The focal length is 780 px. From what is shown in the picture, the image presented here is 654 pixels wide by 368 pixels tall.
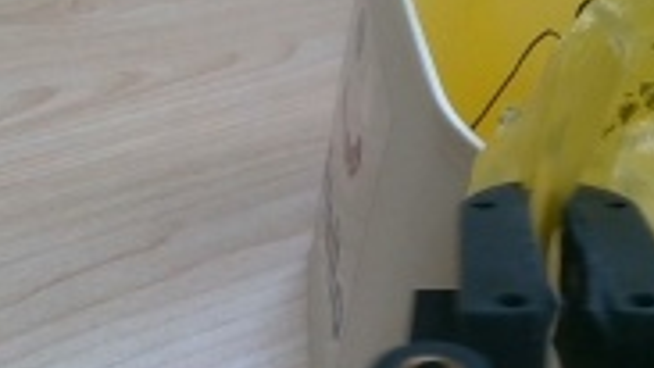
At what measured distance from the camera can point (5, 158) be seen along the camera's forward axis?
305 mm

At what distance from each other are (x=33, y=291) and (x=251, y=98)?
0.136 metres

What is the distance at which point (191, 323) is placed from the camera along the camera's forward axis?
0.860 feet

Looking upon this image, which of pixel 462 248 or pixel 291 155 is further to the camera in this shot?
pixel 291 155

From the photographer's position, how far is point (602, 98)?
0.338ft

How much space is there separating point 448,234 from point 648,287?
0.064 meters

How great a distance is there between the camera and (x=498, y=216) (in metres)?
0.096

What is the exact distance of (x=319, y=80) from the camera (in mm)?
385

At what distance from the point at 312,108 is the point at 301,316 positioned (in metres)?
0.123

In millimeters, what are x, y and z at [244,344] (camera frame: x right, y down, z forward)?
(-26, 53, 260)

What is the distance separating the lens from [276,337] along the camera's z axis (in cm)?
26.4

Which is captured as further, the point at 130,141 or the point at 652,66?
the point at 130,141

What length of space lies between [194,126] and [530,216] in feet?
0.846

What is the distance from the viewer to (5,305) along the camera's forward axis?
0.257 m

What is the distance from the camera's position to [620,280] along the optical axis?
7.9 centimetres

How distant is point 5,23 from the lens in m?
0.368

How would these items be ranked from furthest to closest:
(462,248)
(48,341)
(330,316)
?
(48,341) > (330,316) > (462,248)

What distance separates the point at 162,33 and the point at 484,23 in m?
0.221

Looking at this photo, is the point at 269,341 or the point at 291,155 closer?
the point at 269,341

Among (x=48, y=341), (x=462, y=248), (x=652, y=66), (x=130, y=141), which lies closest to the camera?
(x=462, y=248)

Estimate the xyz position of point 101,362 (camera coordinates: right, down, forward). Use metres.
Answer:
(-0.066, 0.054, 0.247)

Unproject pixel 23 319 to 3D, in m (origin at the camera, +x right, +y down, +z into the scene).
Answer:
(-0.090, 0.042, 0.254)

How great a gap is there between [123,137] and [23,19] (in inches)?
3.51
